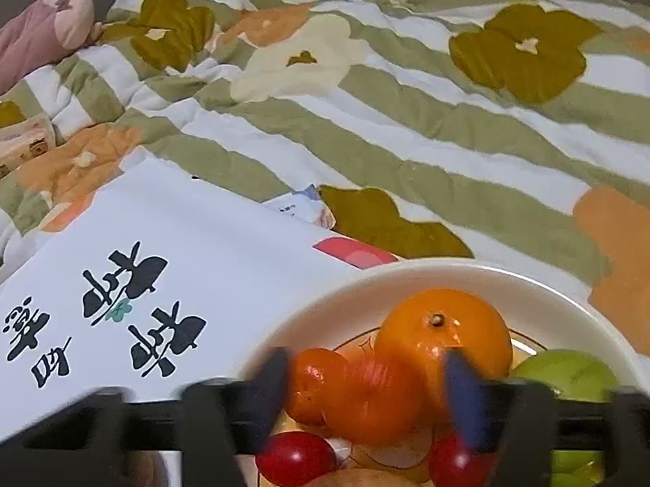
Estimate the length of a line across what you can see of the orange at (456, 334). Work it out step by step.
Actual size ≈ 4.1 cm
Endpoints: (419, 367), (491, 306)
Size in the image = √((491 − 419)² + (367 − 306)²) = 94 px
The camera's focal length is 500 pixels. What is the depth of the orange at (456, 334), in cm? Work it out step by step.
Depth = focal length × actual size ÷ size in the image = 500 × 4.1 ÷ 94 = 21.8 cm
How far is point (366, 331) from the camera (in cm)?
26.0
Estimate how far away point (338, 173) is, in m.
0.684
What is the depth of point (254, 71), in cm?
90.1
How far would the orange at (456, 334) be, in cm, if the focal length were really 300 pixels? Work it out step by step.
Depth = focal length × actual size ÷ size in the image = 300 × 4.1 ÷ 94 = 13.1 cm
